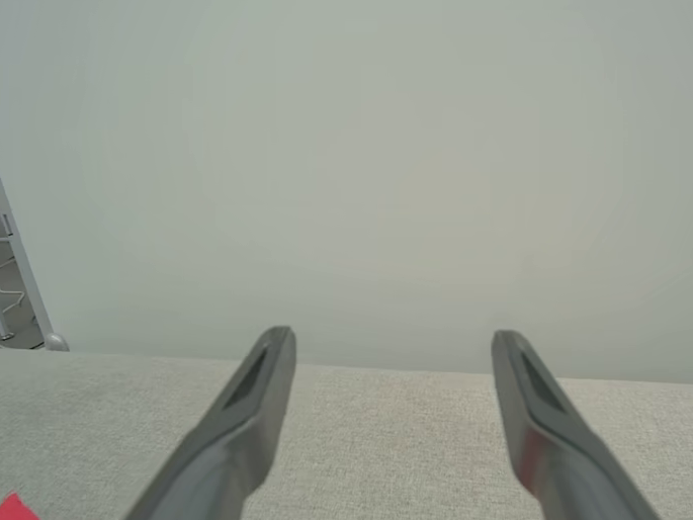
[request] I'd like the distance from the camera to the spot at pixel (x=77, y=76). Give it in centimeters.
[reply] About 69.8 centimeters.
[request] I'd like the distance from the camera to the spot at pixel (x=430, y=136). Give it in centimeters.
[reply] About 58.3 centimeters.
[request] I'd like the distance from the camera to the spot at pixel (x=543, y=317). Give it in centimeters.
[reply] About 61.3 centimeters.
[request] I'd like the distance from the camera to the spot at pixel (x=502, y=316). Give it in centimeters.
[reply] About 62.9 centimeters.
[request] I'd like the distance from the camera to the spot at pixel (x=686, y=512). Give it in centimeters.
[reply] About 27.7 centimeters.
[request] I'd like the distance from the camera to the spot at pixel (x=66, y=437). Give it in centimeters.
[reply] About 39.2 centimeters.
